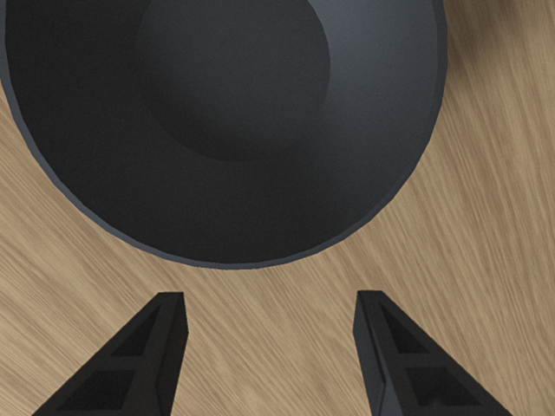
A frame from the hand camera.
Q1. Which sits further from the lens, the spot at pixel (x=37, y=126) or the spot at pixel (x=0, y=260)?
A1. The spot at pixel (x=0, y=260)

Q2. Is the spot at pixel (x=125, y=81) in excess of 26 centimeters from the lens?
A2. No

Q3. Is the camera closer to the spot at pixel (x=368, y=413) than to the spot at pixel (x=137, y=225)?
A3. No

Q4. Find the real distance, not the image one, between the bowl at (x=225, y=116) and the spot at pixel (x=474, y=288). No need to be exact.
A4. 15 centimeters

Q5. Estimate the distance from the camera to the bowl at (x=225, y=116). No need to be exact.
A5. 17 centimeters

